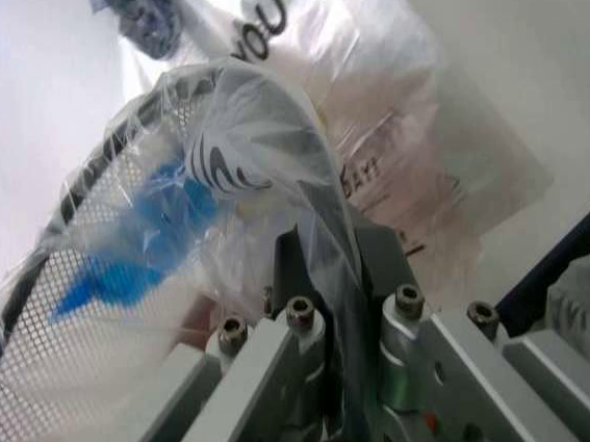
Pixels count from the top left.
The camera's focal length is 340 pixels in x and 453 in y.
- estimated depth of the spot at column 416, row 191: 0.30 metres
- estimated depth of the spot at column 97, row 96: 0.39 metres
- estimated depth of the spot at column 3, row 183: 0.44 metres
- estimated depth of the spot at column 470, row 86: 0.25 metres
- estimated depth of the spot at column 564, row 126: 0.37 metres
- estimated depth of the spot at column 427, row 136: 0.28 metres
